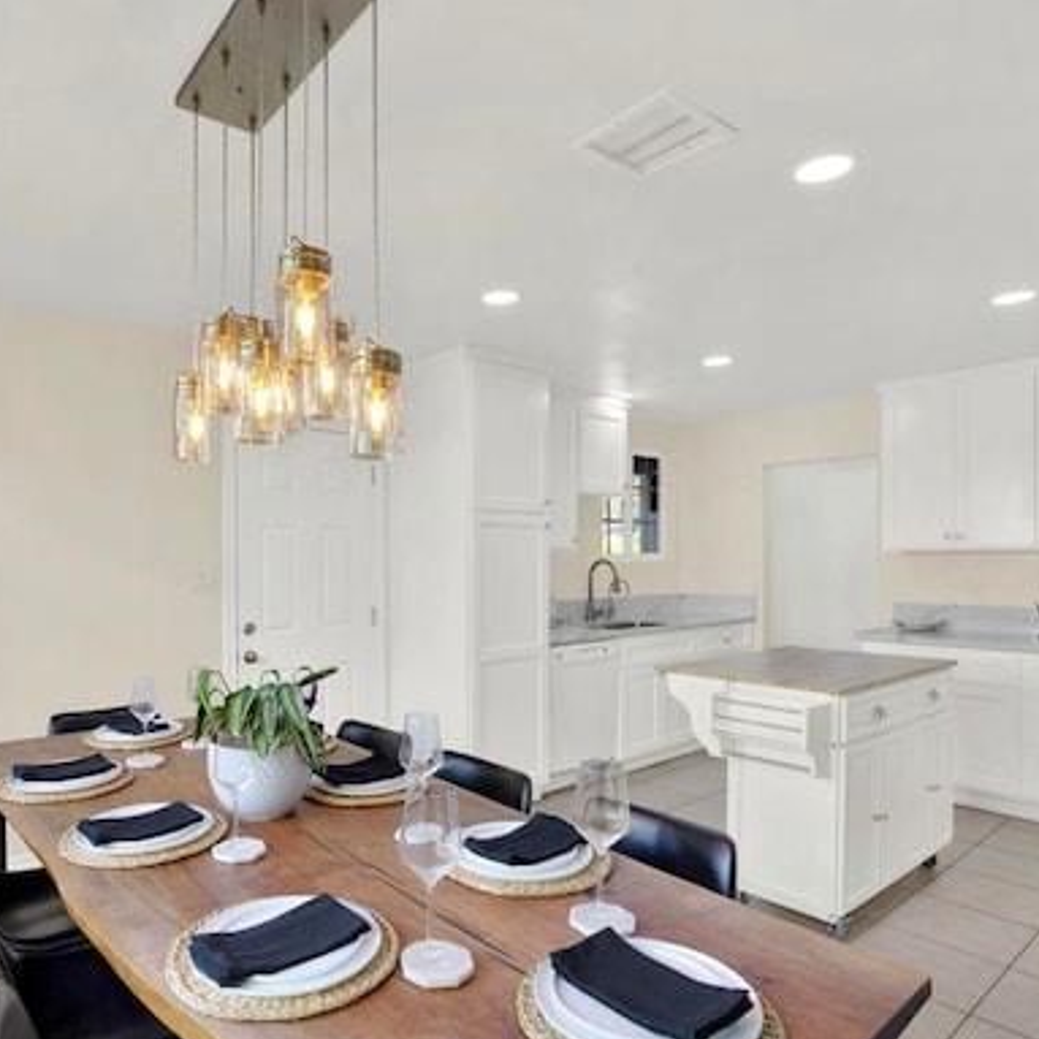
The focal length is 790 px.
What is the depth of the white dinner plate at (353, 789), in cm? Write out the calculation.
Opposite edges: (311, 787), (406, 786)
Actual span ≈ 24.4 cm
Span in pixels = √((406 − 311)² + (787 − 786)²) = 95 px
Depth = focal length × actual span ÷ span in pixels = 790 × 24.4 ÷ 95 = 202.9 cm
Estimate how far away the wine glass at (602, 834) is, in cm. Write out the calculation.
Opposite edges: (602, 758), (602, 930)
Actual span ≈ 29.0 cm
Span in pixels = 930 − 758 = 172 px
Depth = focal length × actual span ÷ span in pixels = 790 × 29.0 ÷ 172 = 133.2 cm
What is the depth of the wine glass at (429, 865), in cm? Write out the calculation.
Opposite edges: (432, 781), (438, 990)
Actual span ≈ 32.0 cm
Span in pixels = √((438 − 432)² + (990 − 781)²) = 209 px
Depth = focal length × actual span ÷ span in pixels = 790 × 32.0 ÷ 209 = 121.0 cm
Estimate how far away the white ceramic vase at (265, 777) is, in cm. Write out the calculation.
Opposite edges: (207, 778), (313, 778)
Actual span ≈ 23.7 cm
Span in pixels = 313 − 207 = 106 px
Depth = focal length × actual span ÷ span in pixels = 790 × 23.7 ÷ 106 = 176.6 cm
